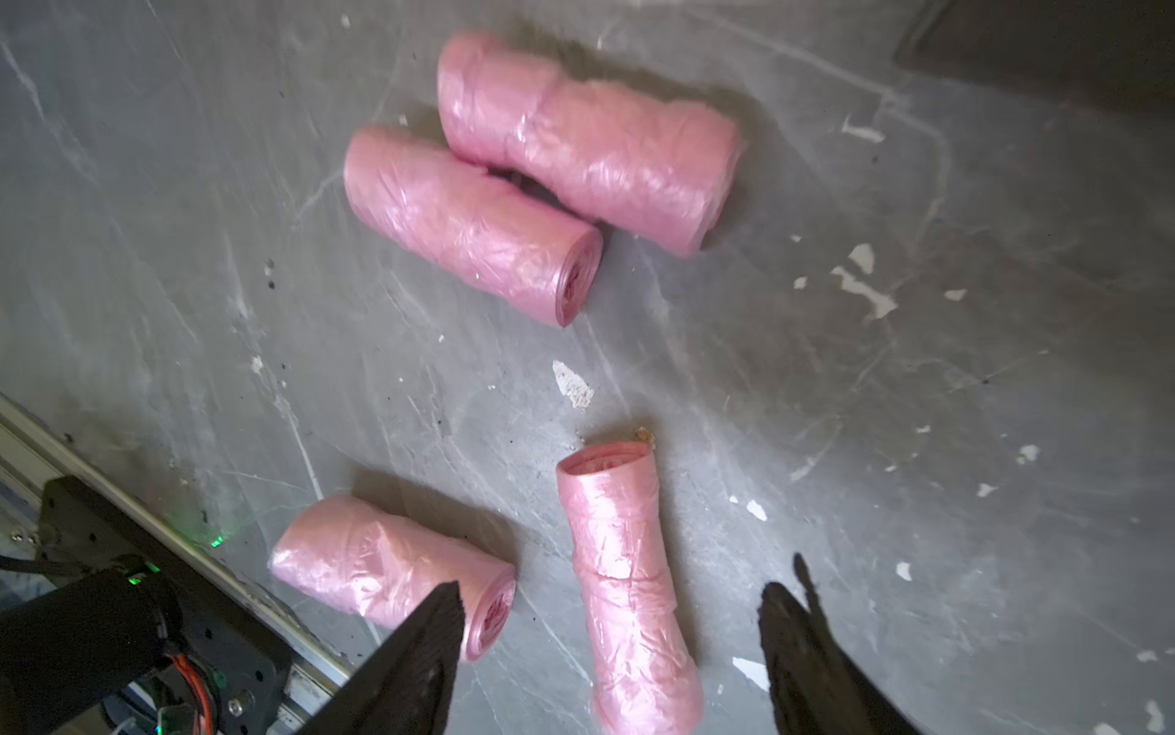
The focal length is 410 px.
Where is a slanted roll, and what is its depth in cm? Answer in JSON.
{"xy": [626, 591], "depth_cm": 14.8}
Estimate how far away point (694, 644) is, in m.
0.177
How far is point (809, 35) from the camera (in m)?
0.142
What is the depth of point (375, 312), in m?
0.200
